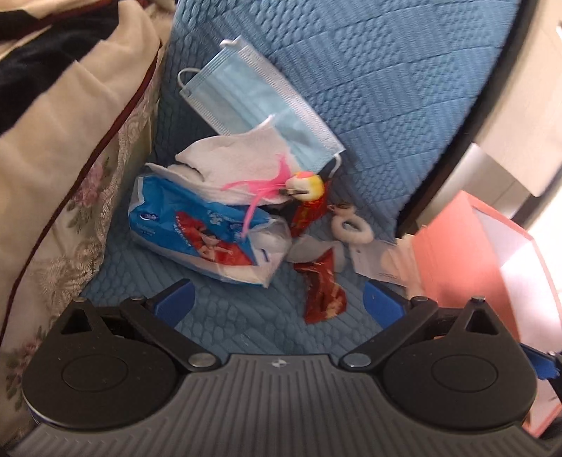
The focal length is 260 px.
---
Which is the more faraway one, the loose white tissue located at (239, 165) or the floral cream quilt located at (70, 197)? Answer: the loose white tissue
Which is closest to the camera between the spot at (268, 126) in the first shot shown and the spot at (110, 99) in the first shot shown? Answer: the spot at (110, 99) in the first shot shown
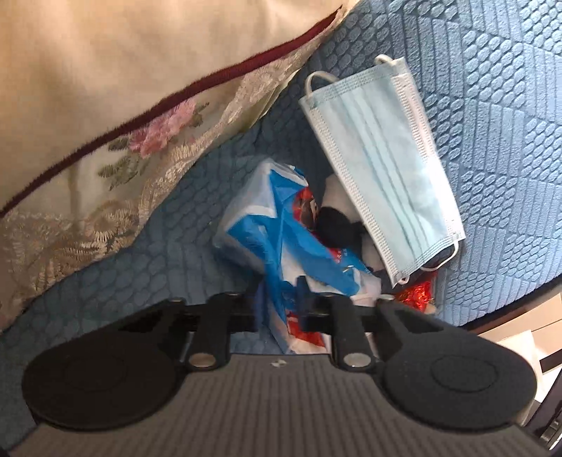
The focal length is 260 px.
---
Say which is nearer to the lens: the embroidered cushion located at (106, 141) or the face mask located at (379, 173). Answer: the embroidered cushion
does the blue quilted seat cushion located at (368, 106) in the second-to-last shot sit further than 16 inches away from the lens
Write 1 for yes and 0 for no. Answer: 0
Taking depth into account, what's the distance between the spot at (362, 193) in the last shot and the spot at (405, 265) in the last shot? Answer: approximately 2.9 inches
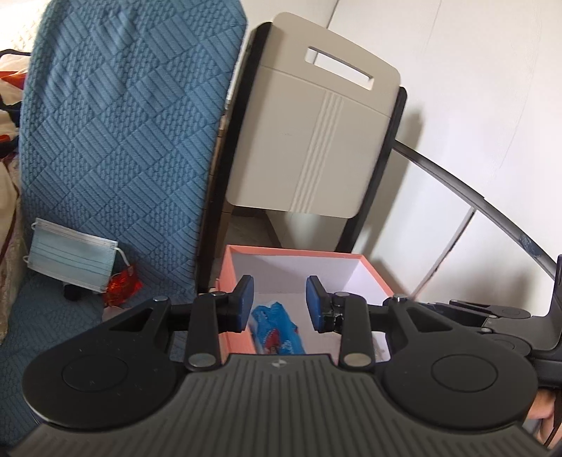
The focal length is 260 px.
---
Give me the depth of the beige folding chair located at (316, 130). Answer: approximately 17.6 inches
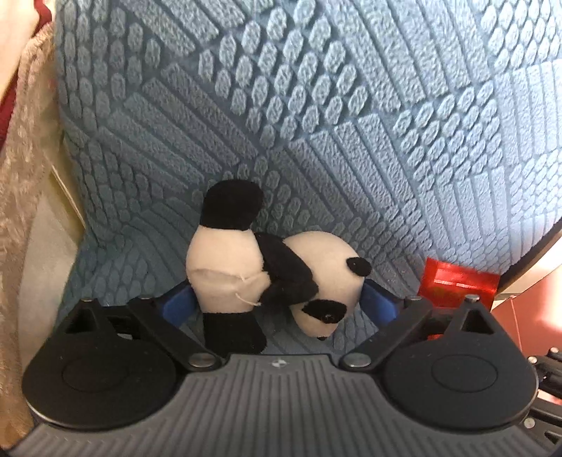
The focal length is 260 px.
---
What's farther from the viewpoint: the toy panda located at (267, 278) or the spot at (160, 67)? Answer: the toy panda located at (267, 278)
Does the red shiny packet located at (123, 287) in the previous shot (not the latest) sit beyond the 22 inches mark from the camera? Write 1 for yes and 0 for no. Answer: 0
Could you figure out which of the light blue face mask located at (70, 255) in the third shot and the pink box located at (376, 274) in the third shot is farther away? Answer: the pink box
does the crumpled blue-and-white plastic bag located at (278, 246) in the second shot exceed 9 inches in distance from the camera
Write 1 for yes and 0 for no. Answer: 0
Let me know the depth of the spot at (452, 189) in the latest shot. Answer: approximately 5.2 inches
